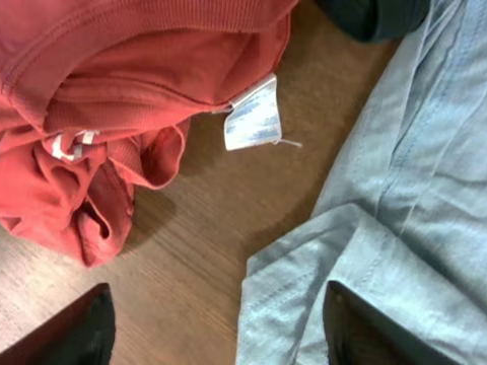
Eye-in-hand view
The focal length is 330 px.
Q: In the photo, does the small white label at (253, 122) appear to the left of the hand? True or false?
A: False.
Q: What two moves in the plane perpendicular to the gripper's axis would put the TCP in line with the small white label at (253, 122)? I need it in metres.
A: 0.018 metres to the right / 0.023 metres up.
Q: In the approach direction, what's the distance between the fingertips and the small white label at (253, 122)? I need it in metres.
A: 0.107 metres.
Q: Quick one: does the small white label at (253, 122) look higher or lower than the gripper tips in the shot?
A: Higher.
